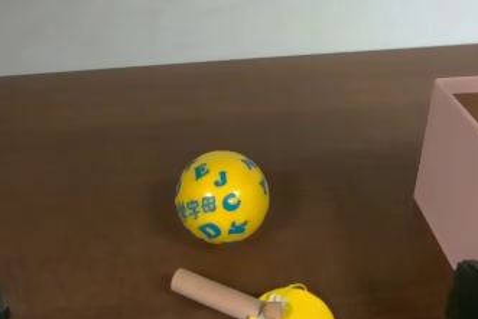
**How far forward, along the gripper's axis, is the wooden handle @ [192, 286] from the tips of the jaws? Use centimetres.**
That'd be 14.3 cm.

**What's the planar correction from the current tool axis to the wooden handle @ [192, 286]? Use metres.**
It's 0.023 m left and 0.144 m down in the gripper's frame.

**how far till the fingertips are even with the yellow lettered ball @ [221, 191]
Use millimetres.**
Around 196 mm forward.

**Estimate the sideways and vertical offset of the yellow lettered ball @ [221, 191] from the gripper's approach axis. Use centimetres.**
Move 0.7 cm left and 11.1 cm down.

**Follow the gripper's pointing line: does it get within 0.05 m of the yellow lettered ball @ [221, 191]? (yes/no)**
no

